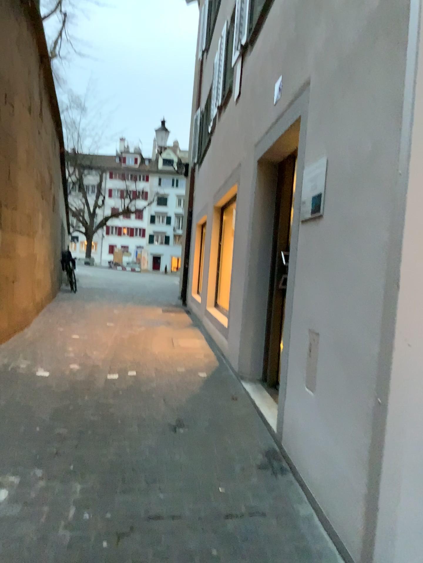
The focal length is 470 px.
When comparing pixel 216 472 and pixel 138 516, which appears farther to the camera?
pixel 216 472

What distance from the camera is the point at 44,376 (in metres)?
4.15

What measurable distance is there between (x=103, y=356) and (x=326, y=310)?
9.80 ft

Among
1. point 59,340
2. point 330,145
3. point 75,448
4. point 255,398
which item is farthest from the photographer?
point 59,340

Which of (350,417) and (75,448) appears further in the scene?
(75,448)

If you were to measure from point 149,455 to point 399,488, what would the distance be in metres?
1.49

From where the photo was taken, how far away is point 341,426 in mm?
2010

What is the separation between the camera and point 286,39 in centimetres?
345

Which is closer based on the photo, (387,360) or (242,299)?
(387,360)

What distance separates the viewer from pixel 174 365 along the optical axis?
4.77 meters

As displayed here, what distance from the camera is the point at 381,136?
6.00ft

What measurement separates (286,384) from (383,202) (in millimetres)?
1473

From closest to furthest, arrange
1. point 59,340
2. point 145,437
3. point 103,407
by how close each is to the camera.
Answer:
point 145,437 < point 103,407 < point 59,340

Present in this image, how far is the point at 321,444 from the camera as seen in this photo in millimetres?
2219

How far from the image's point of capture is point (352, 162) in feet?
6.91

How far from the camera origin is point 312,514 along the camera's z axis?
2.19 metres

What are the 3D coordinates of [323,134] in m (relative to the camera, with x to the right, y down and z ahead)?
(0.60, -0.75, 2.51)

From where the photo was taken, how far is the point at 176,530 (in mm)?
2020

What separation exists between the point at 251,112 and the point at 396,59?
9.91ft

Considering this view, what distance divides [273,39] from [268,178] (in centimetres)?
117

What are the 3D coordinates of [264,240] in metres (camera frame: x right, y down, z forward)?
(0.50, -0.33, 4.35)

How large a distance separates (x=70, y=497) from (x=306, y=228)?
185 cm

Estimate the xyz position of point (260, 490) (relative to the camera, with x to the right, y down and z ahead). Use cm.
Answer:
(25, 110, 239)
